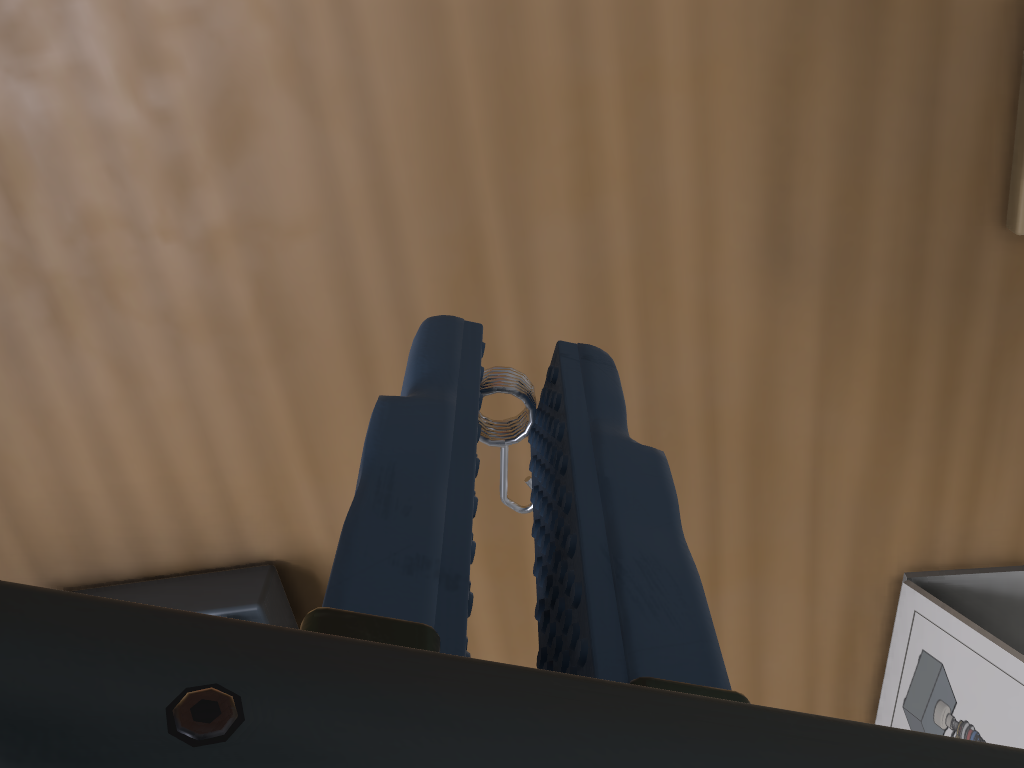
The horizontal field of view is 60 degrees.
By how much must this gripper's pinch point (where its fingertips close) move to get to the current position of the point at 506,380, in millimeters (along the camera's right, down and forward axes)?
(0, 0, -2)

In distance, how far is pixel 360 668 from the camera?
0.06 meters

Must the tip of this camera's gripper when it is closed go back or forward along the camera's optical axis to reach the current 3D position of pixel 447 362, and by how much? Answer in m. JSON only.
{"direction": "back", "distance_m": 0.022}

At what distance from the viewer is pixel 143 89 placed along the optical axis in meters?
0.26

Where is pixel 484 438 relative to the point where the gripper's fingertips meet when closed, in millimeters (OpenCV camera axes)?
(-4, 10, 1)

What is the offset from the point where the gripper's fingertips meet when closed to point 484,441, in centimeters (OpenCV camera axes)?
(-0.4, 1.1, 0.1)

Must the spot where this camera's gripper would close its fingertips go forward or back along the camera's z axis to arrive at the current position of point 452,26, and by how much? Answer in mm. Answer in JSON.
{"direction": "forward", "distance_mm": 95}

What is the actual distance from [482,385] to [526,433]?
11 mm

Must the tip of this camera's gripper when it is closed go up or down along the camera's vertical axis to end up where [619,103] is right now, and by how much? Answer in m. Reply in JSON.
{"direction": "up", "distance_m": 0.081}

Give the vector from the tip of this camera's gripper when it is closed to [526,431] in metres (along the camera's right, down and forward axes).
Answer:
(0.003, 0.009, 0.000)

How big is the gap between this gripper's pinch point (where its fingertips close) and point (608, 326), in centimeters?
14.5

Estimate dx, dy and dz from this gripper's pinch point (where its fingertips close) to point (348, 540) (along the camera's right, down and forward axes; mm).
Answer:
(-16, 17, -60)

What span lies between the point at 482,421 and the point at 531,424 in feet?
0.03

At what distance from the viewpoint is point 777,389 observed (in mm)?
306

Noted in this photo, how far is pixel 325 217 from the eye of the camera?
274 millimetres

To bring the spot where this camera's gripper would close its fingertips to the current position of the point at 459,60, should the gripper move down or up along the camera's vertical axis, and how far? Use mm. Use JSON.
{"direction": "up", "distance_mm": 91}

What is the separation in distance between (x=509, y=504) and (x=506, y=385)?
1.06 inches

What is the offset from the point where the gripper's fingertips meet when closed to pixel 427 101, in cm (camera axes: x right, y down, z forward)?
(-2.4, -8.2, 10.4)

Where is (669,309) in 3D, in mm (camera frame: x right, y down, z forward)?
(52, -24, 290)

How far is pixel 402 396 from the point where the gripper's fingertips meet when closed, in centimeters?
3.5
